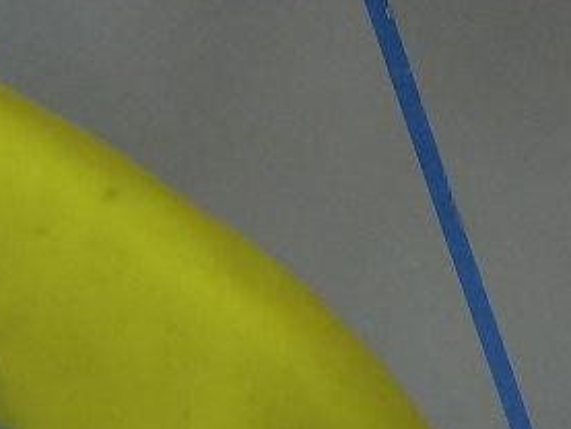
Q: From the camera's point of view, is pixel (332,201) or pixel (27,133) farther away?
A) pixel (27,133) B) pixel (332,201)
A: B
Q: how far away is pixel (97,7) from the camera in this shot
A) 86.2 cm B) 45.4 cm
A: B
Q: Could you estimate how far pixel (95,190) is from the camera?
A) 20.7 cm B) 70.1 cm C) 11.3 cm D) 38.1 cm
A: C
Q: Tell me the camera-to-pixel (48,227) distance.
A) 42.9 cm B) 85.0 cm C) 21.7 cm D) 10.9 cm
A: D
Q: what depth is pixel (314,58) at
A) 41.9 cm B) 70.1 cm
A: A
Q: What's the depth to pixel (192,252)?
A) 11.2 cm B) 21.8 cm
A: A
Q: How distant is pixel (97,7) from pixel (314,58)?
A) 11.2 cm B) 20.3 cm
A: A
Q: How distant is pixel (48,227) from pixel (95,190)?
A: 0.7 cm
